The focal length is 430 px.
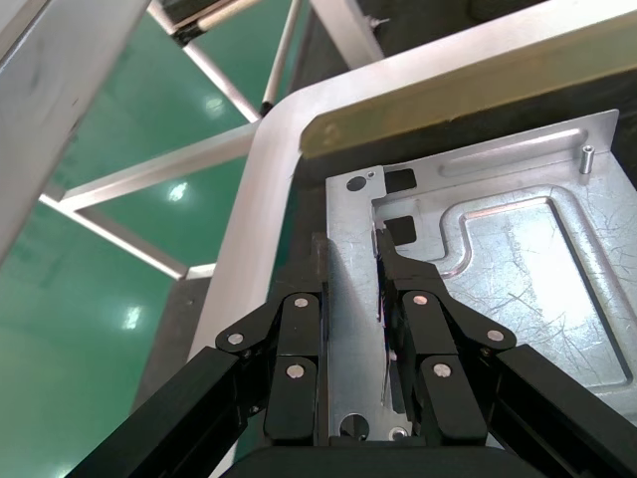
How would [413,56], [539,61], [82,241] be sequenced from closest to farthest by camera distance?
[539,61], [413,56], [82,241]

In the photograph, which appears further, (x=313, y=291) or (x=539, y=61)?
(x=539, y=61)

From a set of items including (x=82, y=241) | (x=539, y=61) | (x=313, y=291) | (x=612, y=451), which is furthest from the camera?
(x=82, y=241)

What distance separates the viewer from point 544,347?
0.163 metres

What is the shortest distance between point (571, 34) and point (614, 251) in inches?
5.45

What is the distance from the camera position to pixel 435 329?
107 millimetres

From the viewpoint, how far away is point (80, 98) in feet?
0.553

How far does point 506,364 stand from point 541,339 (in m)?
0.082

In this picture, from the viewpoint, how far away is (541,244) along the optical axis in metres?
0.187

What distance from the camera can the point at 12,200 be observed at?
0.463ft

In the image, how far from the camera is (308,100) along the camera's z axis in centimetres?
41.3

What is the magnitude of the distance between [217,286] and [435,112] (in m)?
0.196

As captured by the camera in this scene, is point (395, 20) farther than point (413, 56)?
Yes

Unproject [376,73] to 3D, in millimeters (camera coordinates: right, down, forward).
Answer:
(51, -144, 378)

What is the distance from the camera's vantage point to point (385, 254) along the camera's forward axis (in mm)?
148

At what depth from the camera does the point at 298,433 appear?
0.258 feet

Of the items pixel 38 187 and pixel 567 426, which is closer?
pixel 567 426

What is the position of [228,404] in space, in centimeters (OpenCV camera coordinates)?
(-2.1, 3.8, 10.0)

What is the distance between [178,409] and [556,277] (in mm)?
157

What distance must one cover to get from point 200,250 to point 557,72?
988mm

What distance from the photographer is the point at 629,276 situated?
0.550 ft

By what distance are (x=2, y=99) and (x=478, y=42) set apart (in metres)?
0.309

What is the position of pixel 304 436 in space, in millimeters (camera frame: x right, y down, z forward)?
(-3, 36, 78)
